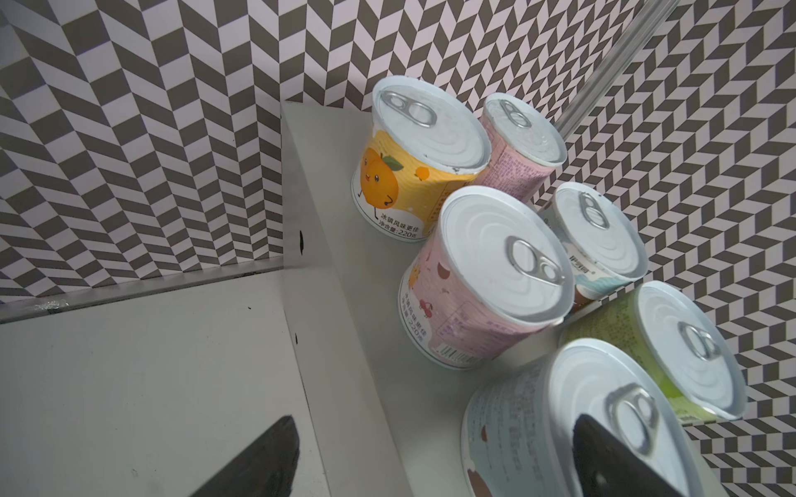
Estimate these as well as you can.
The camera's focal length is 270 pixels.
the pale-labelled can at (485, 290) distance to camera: 11.3 cm
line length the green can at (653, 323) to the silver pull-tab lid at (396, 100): 18.5 cm
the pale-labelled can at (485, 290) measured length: 9.3 cm
